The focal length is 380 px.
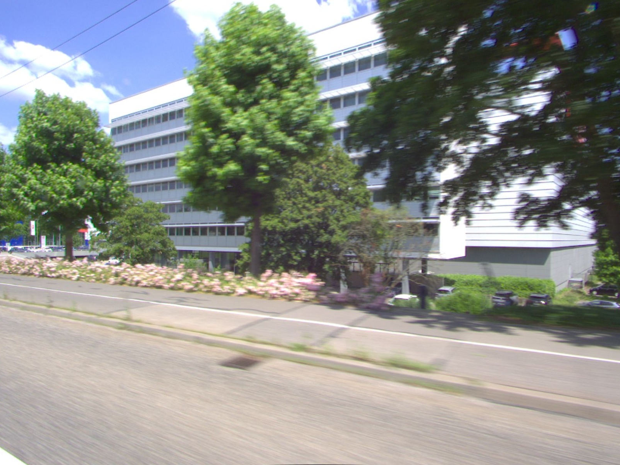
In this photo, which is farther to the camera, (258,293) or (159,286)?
(159,286)

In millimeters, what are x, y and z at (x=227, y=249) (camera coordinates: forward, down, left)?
(52190, 2239, 11332)

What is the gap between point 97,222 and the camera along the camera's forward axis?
18.2 meters

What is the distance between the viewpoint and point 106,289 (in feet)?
38.3

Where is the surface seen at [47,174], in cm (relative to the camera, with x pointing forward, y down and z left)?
(1609, -231, 1094)

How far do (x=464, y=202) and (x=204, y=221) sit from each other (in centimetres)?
4691

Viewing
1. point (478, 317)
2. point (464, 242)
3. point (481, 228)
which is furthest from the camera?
point (481, 228)

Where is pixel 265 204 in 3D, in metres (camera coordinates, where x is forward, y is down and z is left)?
(12.19, -0.86, 1.41)

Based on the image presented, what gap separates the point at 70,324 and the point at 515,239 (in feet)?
165

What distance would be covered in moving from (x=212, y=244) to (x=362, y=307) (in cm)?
4810

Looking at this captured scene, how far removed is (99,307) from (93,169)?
35.0 ft

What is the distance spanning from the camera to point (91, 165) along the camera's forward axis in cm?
1679

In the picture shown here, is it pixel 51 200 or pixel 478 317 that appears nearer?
pixel 51 200

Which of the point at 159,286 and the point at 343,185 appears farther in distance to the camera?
the point at 343,185

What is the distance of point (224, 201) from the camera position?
1057cm

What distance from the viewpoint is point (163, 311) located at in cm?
794

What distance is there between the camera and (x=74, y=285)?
1257cm

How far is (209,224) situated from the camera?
52.2m

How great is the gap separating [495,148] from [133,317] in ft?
34.9

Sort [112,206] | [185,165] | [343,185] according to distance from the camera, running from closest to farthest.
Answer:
1. [185,165]
2. [112,206]
3. [343,185]

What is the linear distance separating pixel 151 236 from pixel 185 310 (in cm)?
3350

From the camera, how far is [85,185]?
1644 cm

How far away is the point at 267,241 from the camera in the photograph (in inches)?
1006
